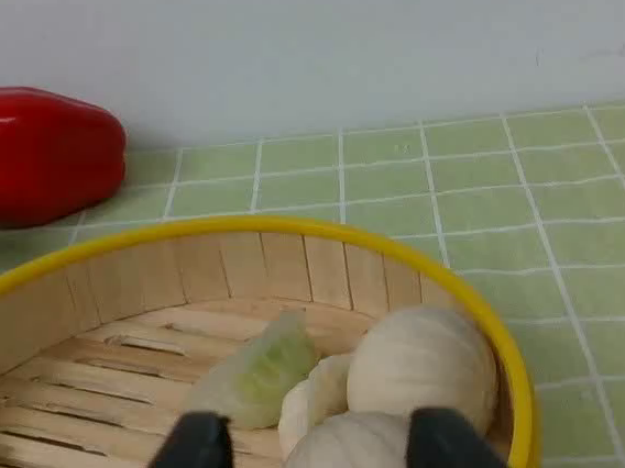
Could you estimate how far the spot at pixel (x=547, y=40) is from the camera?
0.573 metres.
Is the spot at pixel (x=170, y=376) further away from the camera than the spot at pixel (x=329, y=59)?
No.
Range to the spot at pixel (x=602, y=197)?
0.499 metres.
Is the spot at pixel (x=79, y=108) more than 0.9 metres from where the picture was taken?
No.
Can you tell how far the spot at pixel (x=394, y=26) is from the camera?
0.569 metres.
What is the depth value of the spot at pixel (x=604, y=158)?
0.533 metres.
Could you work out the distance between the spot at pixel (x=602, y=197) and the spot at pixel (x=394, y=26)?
0.155 metres.
